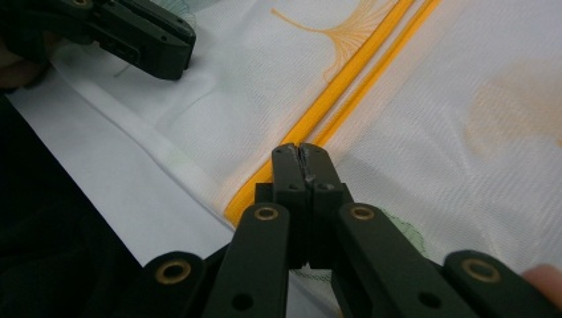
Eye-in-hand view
| the point at x=318, y=151–the point at x=277, y=163 distance (centimeters) | 1.5 |
| proximity winner the point at x=40, y=53 vs the point at x=312, y=264 | point at x=312, y=264 |
| the point at x=88, y=27 depth (from camera) (centimeters) | 12.9 |
